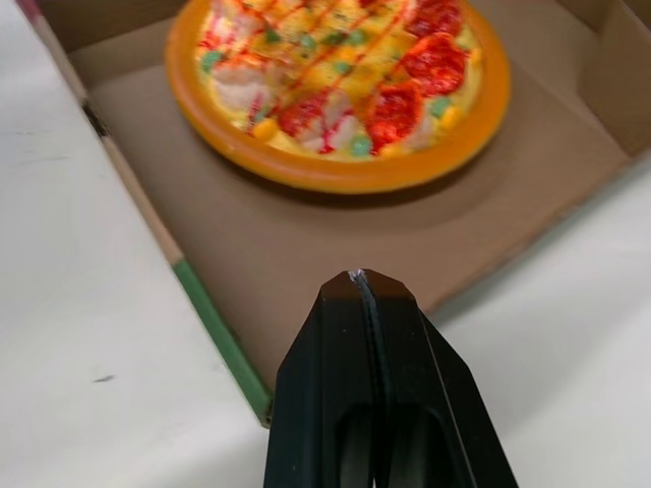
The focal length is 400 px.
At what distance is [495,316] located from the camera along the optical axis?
6.15 inches

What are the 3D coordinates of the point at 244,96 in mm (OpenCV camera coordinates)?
(-35, -63, 169)

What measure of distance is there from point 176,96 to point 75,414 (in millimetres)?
131

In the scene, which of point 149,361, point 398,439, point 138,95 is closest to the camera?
point 398,439

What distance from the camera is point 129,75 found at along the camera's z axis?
19.9 centimetres

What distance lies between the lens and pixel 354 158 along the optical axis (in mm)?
161

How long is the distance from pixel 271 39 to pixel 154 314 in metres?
0.13

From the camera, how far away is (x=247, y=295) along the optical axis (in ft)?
0.50

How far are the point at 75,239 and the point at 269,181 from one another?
0.285ft

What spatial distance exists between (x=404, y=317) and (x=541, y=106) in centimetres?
18.5

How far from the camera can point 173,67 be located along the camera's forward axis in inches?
6.89

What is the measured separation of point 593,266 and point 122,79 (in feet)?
0.78

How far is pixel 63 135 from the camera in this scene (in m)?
0.19

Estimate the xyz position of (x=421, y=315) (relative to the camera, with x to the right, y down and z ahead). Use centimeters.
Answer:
(1.8, 1.4, 7.7)

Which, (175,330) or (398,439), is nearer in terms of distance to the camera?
(398,439)

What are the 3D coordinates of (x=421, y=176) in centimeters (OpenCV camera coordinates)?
(3.8, -2.7, 15.9)

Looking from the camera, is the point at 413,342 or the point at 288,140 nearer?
the point at 413,342

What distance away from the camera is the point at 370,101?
166 millimetres

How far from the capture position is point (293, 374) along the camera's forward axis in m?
0.07

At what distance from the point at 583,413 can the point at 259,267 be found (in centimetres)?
13.3

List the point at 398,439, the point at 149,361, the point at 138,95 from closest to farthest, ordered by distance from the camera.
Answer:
the point at 398,439
the point at 149,361
the point at 138,95

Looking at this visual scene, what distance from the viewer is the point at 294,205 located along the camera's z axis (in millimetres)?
174

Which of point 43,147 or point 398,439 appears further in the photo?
point 43,147
